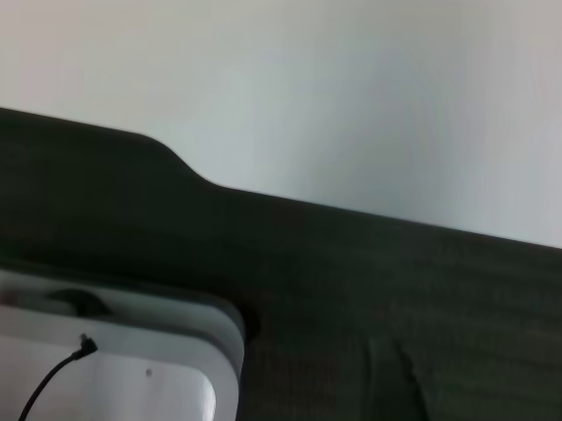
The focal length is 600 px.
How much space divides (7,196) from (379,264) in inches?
10.90

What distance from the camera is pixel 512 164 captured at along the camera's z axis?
426mm

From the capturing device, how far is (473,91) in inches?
16.61

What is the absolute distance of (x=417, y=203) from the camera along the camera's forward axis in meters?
0.426

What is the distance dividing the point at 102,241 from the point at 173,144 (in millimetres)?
88

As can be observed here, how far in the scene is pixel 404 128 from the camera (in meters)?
0.422

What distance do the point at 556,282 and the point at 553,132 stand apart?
12.0 cm

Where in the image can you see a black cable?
(87, 347)

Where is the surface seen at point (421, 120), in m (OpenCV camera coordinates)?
(0.097, -0.063, 0.422)

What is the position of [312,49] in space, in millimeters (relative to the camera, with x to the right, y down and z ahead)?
(21, -111, 417)

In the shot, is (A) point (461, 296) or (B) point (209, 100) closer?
(B) point (209, 100)

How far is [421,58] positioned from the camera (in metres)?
0.419

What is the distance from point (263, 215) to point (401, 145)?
0.114 m

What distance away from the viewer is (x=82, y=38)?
1.355 ft

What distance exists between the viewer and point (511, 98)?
423mm

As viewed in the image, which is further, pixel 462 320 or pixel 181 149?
pixel 462 320

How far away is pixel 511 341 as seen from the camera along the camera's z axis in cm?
47.4

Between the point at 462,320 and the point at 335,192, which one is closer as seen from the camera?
the point at 335,192
